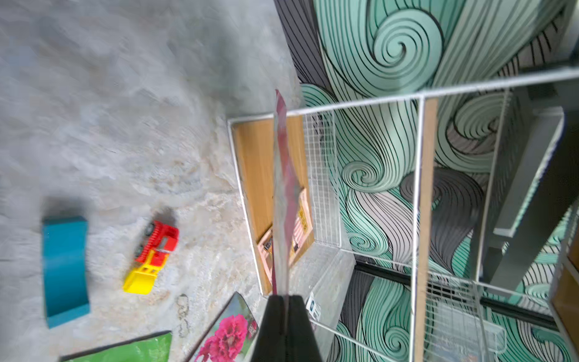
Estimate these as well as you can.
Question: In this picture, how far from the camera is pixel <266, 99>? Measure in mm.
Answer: 377 millimeters

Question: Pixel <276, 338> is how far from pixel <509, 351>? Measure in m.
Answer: 0.944 meters

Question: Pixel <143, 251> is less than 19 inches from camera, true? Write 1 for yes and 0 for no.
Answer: 1

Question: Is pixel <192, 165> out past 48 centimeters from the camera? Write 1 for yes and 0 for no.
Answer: 0

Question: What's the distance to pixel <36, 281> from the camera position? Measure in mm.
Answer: 164 millimeters

